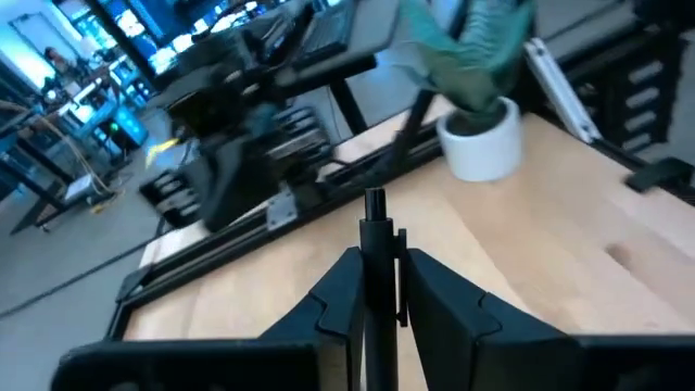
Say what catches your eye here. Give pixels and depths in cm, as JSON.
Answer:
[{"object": "black pen", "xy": [378, 244], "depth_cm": 10.0}]

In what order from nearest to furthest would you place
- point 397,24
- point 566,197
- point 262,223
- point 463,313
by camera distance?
point 463,313, point 566,197, point 262,223, point 397,24

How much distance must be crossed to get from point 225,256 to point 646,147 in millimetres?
716

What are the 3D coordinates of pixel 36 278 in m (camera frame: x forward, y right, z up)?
(2.829, -2.553, -0.643)

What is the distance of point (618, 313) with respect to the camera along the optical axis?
0.291 metres

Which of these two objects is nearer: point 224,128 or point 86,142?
point 224,128

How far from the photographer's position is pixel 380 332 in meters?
0.102

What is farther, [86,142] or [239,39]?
[86,142]

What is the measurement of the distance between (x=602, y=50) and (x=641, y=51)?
4.7 centimetres

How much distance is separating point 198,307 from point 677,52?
0.787 metres

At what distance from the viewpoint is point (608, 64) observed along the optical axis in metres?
0.500

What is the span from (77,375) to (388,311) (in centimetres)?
7.8

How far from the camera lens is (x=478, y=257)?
1.256ft

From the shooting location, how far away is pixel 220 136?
0.292m

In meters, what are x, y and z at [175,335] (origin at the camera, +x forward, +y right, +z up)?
(0.495, -0.248, -0.192)

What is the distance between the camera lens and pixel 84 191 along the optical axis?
11.448 feet

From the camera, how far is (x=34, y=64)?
3.776m

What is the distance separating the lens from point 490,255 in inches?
14.90
